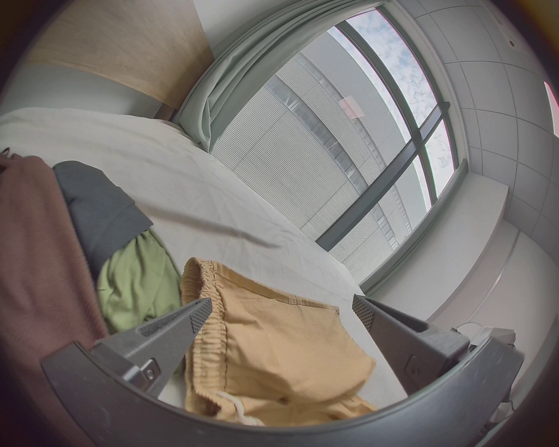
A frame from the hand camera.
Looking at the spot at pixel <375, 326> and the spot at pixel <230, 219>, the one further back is the spot at pixel <230, 219>.
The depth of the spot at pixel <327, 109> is 37.1 inches.
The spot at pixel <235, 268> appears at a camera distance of 10.7 inches.
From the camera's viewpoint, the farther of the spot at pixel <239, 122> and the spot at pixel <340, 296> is the spot at pixel <239, 122>.
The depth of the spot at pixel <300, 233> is 42.8 inches.
